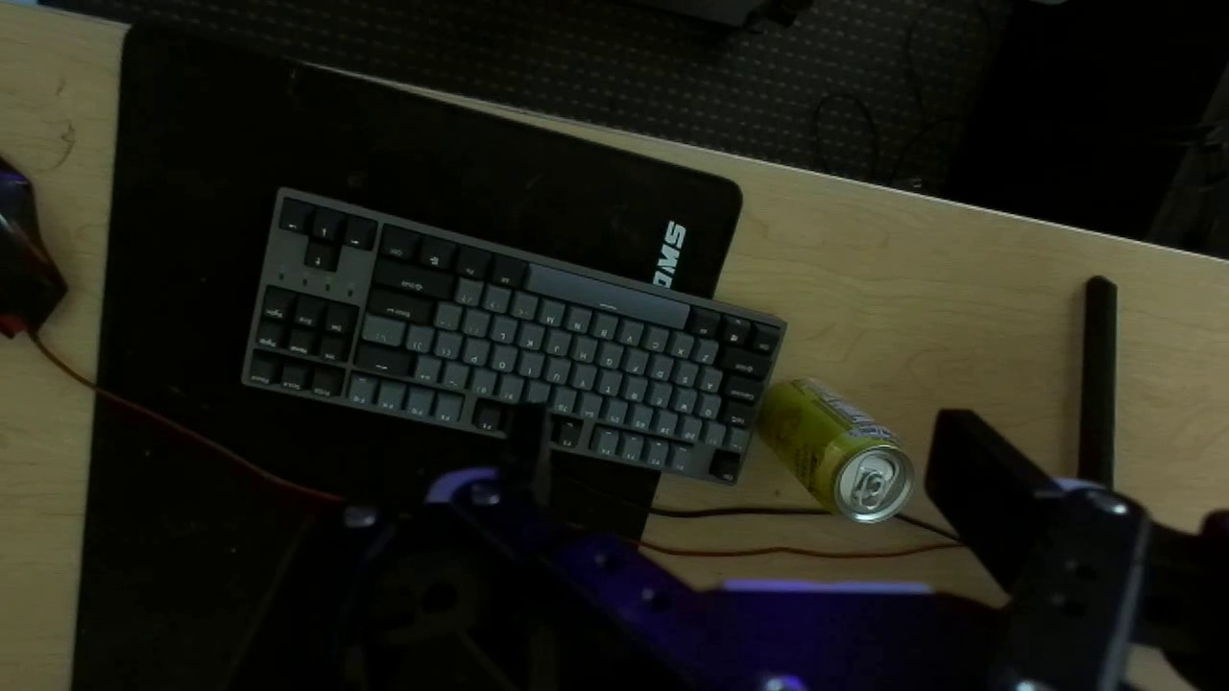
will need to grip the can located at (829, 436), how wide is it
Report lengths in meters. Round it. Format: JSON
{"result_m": 0.06}
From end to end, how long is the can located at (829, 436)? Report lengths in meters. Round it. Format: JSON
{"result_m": 0.13}
